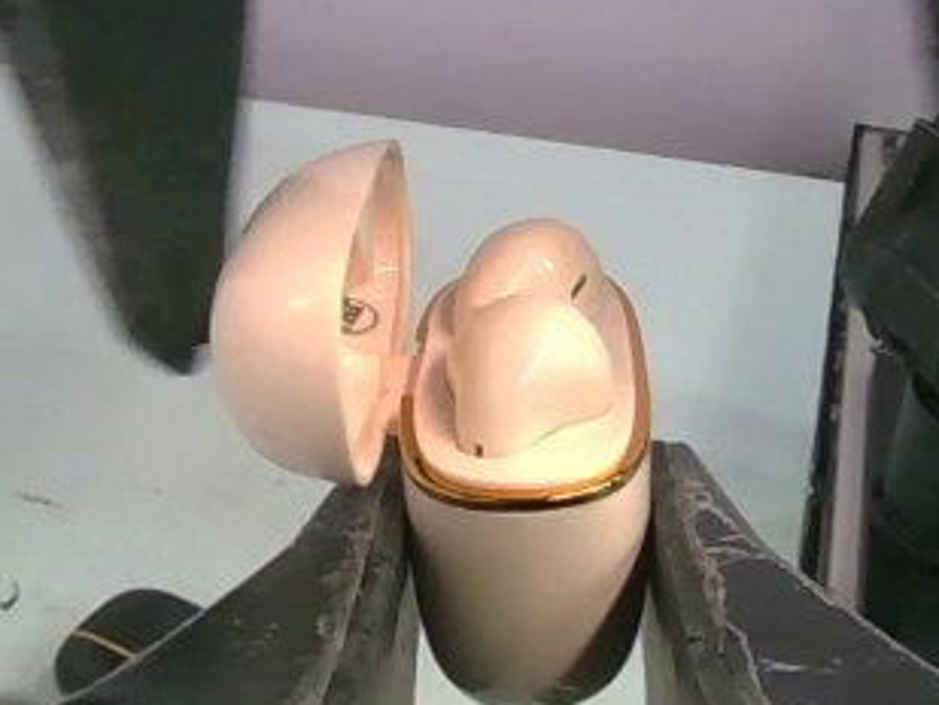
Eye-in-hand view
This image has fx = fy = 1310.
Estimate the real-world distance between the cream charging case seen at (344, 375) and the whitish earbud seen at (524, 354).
Around 1.5 cm.
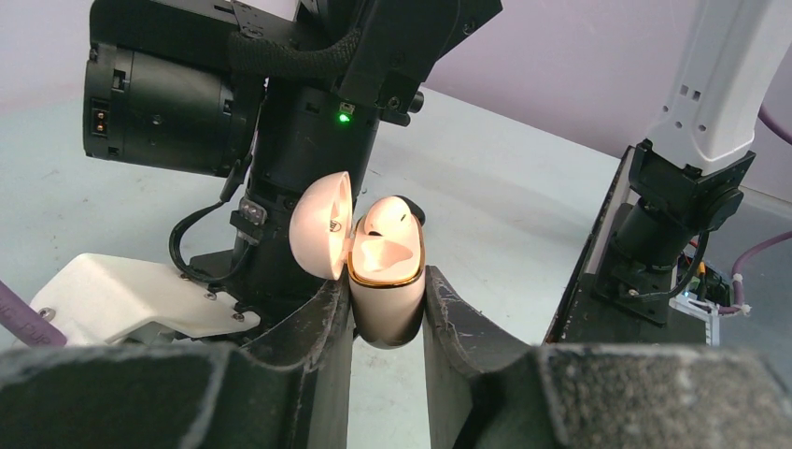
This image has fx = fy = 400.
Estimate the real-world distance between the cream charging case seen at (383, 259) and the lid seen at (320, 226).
Around 2.0 cm.
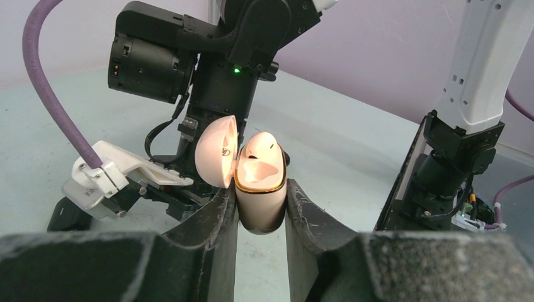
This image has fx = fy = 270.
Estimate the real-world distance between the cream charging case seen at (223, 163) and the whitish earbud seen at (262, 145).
Around 2.2 cm.
